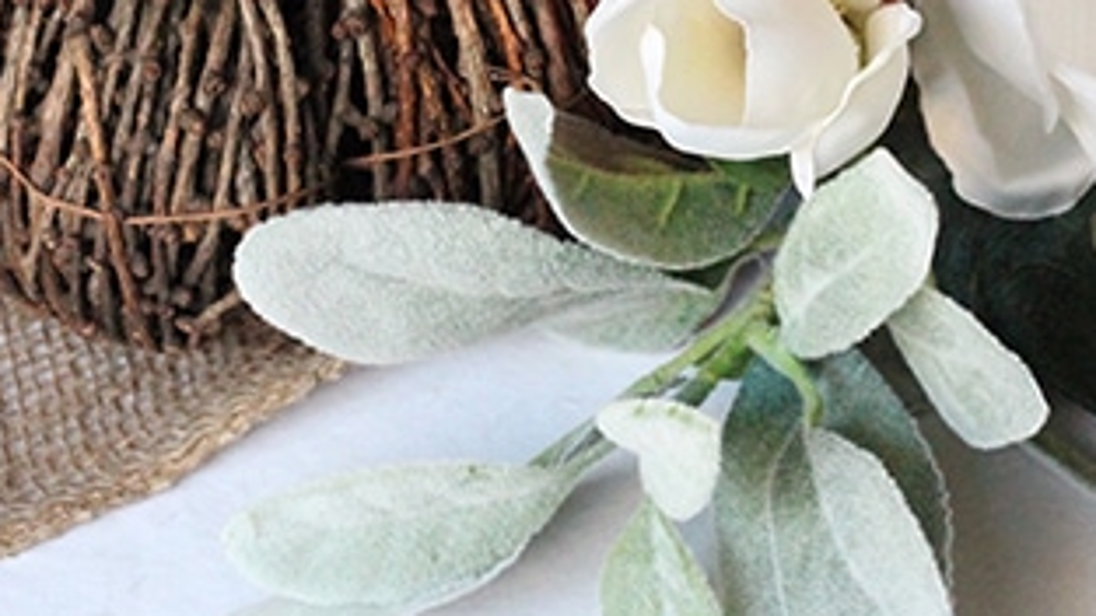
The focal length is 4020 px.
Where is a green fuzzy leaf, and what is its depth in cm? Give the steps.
Pixel: (425, 278)
Opposite edges: (236, 274), (702, 292)
Size in the image = sqrt((702 - 236)**2 + (292 - 274)**2) = 466 px
Real size ~ 9.2 cm
Depth = focal length * real size / size in the image = 4020 * 9.2 / 466 = 79.4 cm
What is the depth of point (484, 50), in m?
0.813
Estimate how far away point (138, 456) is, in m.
0.832
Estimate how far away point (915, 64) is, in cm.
80.0
